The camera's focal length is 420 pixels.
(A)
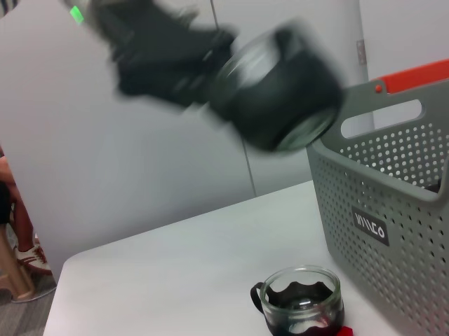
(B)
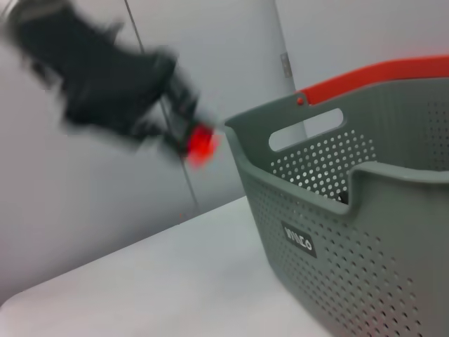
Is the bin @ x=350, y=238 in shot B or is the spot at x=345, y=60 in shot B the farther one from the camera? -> spot at x=345, y=60 in shot B
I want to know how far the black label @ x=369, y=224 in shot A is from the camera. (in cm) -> 36.8
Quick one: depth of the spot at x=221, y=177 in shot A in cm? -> 80.3
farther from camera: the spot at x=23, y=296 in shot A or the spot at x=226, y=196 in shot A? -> spot at x=23, y=296 in shot A
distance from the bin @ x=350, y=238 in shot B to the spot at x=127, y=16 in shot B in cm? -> 56.1
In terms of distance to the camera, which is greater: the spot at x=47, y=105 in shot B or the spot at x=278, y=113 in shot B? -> spot at x=47, y=105 in shot B
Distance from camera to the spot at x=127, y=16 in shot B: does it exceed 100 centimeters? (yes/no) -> No
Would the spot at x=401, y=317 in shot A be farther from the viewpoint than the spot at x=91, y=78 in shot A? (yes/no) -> No
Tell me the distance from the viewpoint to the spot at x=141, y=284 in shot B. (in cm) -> 59.7
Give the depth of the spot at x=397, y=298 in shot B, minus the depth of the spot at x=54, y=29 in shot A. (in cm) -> -41.4
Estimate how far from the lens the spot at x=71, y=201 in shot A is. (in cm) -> 76.2
